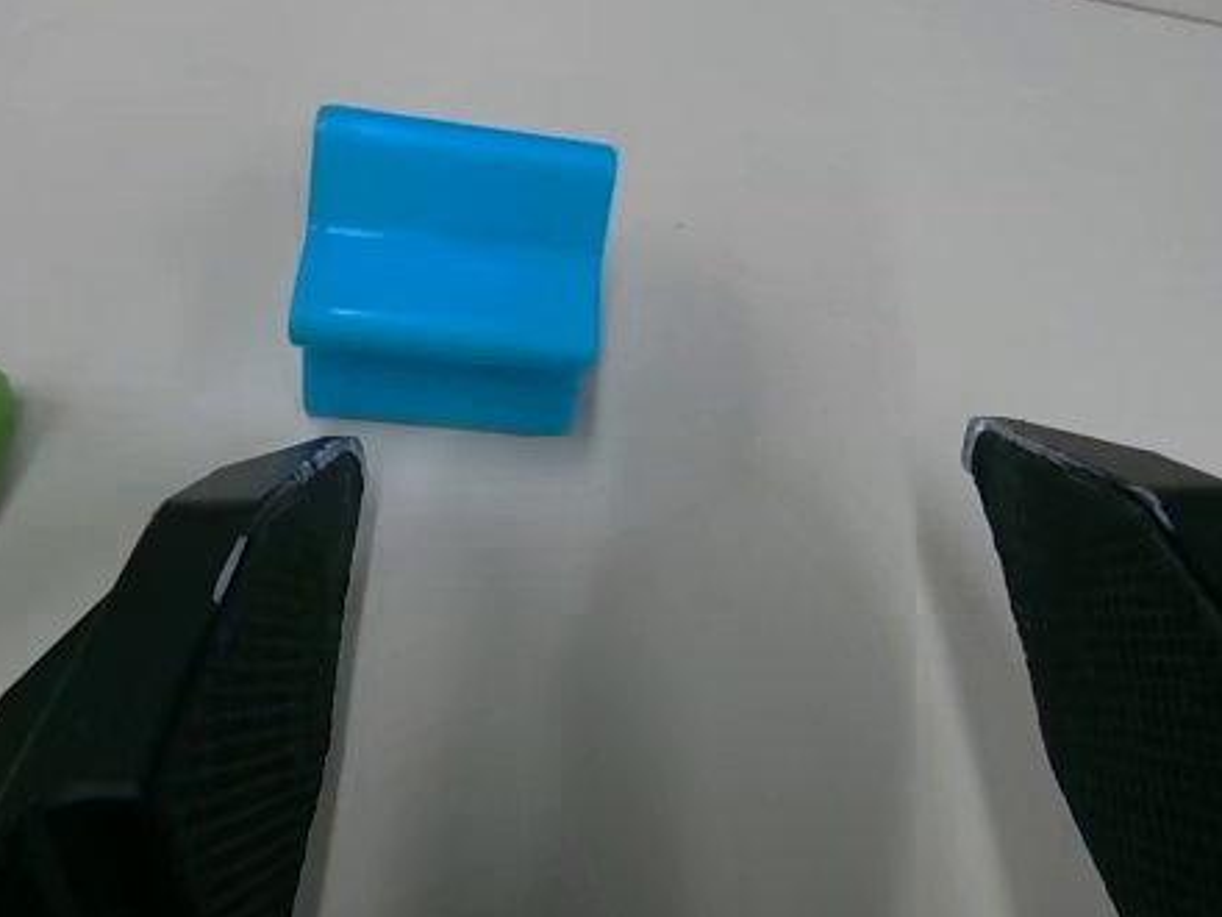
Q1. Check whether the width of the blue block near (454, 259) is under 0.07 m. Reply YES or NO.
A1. YES.

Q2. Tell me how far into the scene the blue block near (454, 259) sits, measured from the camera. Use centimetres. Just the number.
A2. 11.4

